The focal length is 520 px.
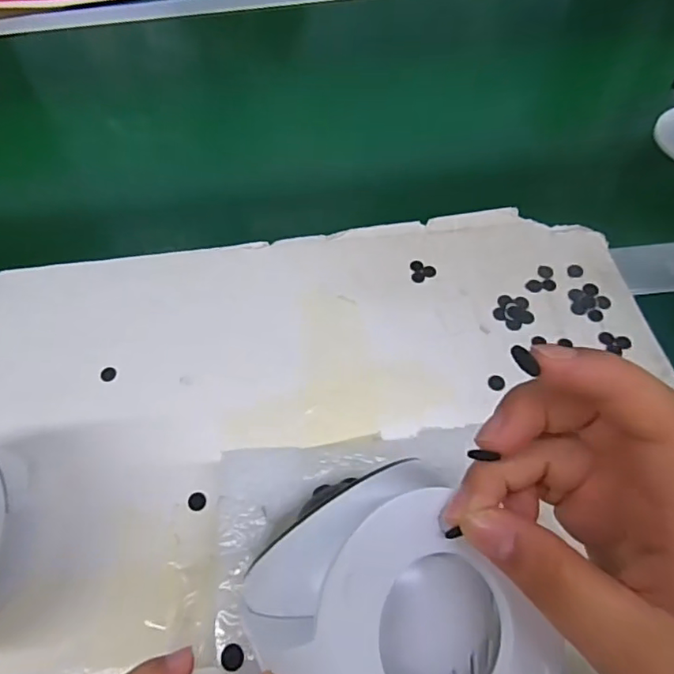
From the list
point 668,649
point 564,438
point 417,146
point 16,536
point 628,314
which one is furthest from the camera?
point 417,146

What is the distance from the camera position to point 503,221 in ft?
1.346

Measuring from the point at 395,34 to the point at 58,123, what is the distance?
2.720 ft

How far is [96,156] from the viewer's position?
4.067 feet

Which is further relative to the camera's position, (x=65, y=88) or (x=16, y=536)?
(x=65, y=88)

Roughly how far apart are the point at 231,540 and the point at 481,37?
1.169m

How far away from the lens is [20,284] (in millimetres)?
366

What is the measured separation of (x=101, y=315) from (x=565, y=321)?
0.324 m

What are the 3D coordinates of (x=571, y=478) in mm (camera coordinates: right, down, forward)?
(75, 44, 184)

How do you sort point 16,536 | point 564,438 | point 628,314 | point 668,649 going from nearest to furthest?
point 668,649
point 564,438
point 16,536
point 628,314

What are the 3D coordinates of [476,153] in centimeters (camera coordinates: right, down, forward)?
(32.7, -44.4, 124.8)

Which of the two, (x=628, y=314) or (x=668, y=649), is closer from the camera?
(x=668, y=649)

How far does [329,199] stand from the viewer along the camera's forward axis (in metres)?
1.341

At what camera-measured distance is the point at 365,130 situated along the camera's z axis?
1.228m

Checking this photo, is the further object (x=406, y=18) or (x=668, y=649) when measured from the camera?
(x=406, y=18)

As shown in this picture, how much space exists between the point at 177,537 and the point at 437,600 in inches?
6.35

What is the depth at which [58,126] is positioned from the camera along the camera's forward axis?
3.915 ft

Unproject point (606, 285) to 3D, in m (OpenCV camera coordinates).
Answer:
(0.187, -0.039, 0.386)

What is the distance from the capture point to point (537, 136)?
47.56 inches

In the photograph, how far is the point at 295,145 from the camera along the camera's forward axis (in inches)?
49.58

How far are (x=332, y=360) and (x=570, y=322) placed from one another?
0.164m

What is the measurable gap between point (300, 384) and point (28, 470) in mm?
174

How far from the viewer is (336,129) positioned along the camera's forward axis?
1.230 metres
